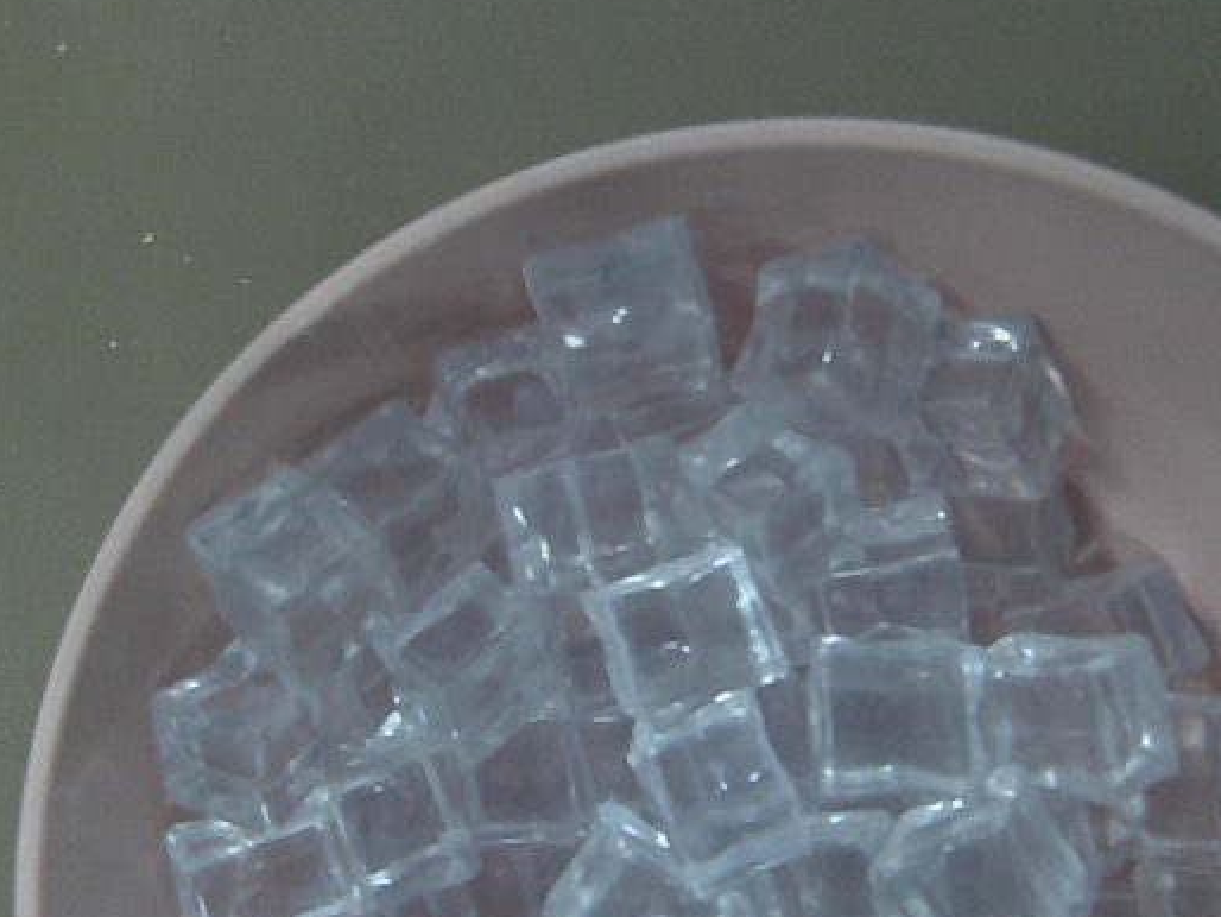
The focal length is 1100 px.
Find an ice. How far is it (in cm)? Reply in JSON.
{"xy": [685, 625], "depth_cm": 17.0}
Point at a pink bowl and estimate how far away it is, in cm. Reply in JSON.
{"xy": [1153, 293], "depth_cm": 14.7}
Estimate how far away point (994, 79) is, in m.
0.231
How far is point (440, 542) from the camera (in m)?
0.171
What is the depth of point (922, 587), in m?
0.170
